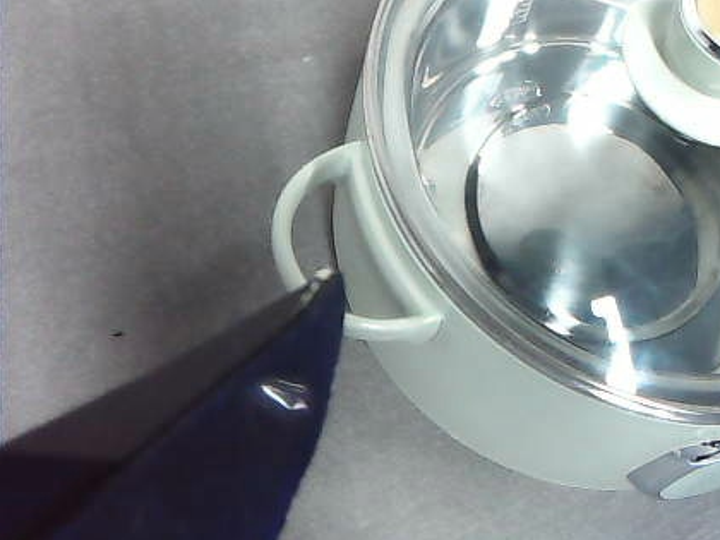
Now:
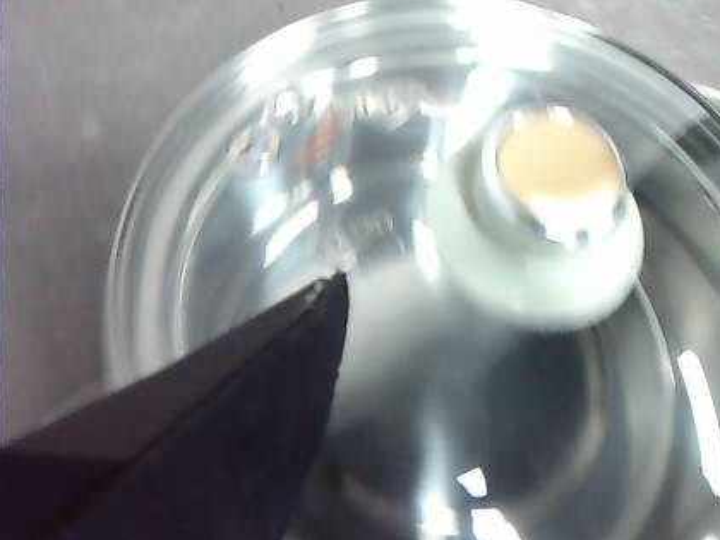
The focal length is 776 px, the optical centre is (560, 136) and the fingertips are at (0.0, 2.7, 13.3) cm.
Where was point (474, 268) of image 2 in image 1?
[657, 90]
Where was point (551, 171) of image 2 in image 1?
out of view
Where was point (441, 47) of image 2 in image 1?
out of view
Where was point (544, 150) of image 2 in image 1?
out of view
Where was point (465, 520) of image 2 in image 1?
[590, 328]
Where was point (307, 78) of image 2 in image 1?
out of view
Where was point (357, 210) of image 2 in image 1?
[535, 67]
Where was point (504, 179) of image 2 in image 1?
[700, 15]
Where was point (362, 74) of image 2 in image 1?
out of view
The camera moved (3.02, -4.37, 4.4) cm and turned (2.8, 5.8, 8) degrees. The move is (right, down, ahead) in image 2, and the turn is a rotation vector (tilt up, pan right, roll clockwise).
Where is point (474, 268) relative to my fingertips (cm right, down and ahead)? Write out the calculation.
Same point in image 1: (657, 90)
Lens distortion: small
Corrected for the turn = (657, 90) rotated by (-2.8, -5.8, -8) degrees = (573, 121)
Disparity in y = 121 - 268 = -147 px
Pixels from centre = 121 - 136 = -15 px
Depth = (focal length * move down - pixels from centre * move ahead) / disparity = (776 * (-4.37) - (-15) * 4.4) / (-147) = (-3391.12 - (-66)) / (-147) = -3325.12 / (-147) = 22.6 cm
Right of the camera = (x - centre x) * depth / focal length = (474 - 560) * 22.6 / 776 = -2.5 cm
Down from the camera = (y - centre y) * depth / focal length = (268 - 136) * 22.6 / 776 = 3.8 cm
Offset = (right, down, depth) - fingertips = (-2.5, 3.8, 22.6) - (0.0, 2.7, 13.3) = (-2.5, 1.1, 9.3) cm
Would closing now pinch that exact spot? no
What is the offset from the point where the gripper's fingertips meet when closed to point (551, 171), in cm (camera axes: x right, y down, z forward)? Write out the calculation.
Same point in image 1: out of view, so can't triangulate
Depth by eye: about 22.6 cm
Right of the camera = (x - centre x) * depth / focal length = (551 - 560) * 22.6 / 776 = -0.3 cm
Down from the camera = (y - centre y) * depth / focal length = (171 - 136) * 22.6 / 776 = 1.0 cm
Offset = (right, down, depth) - fingertips = (-0.3, 1.0, 22.6) - (0.0, 2.7, 13.3) = (-0.3, -1.7, 9.3) cm
Would closing now pinch that exact spot? no
